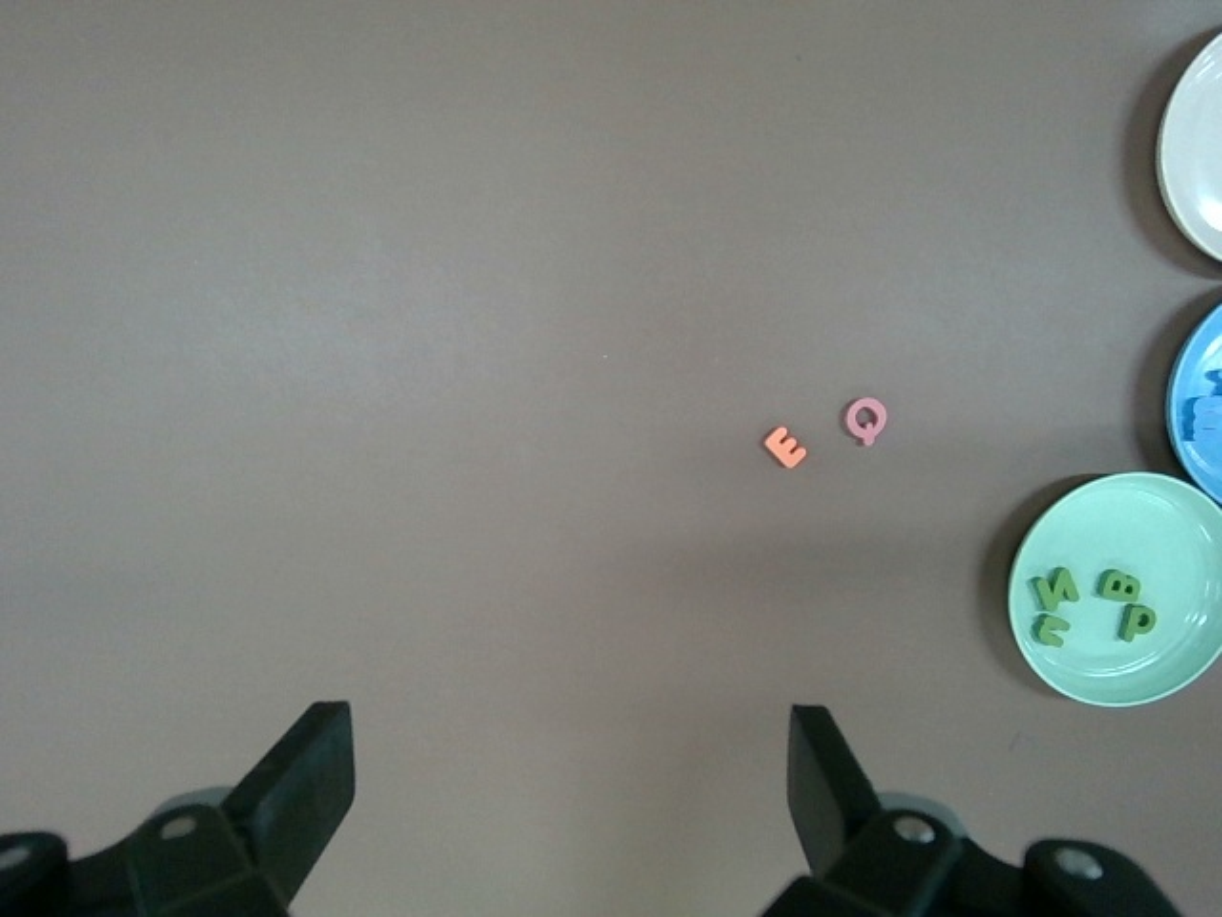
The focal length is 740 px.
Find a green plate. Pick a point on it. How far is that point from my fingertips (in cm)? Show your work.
Where the fingertips would meet: at (570, 746), depth ≈ 16.4 cm
Green plate: at (1148, 660), depth ≈ 63.3 cm
Forward = object depth - fingertip depth = 63.3 - 16.4 = 46.9 cm
Right of the fingertips ≈ 46.9 cm
Down from the fingertips ≈ 10.5 cm
Total distance = √(forward² + right² + down²) = √(46.9² + 46.9² + 10.5²) = 67.2 cm
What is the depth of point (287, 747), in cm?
12.8
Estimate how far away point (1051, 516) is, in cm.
60.2
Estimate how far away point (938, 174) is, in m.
0.589
